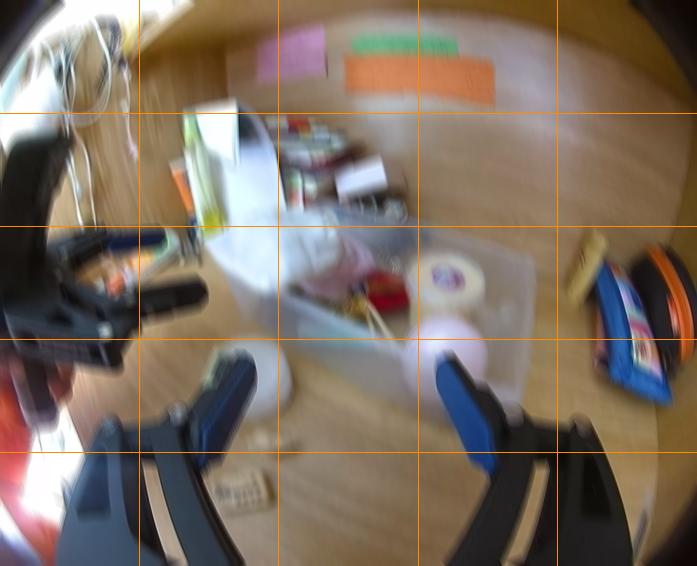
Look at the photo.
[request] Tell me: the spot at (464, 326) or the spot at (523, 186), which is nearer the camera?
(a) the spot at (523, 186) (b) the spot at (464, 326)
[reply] b
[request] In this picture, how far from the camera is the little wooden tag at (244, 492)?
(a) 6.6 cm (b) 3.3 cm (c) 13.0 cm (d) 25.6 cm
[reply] c
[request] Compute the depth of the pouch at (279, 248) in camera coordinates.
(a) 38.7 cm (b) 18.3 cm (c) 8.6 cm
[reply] b
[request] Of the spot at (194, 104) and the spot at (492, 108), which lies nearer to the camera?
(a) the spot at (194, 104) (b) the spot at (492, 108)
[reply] b
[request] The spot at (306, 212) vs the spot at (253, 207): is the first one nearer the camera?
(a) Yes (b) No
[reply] a
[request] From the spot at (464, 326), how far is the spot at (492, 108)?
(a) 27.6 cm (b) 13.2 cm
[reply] a
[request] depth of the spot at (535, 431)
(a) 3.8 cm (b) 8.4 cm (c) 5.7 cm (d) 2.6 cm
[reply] c
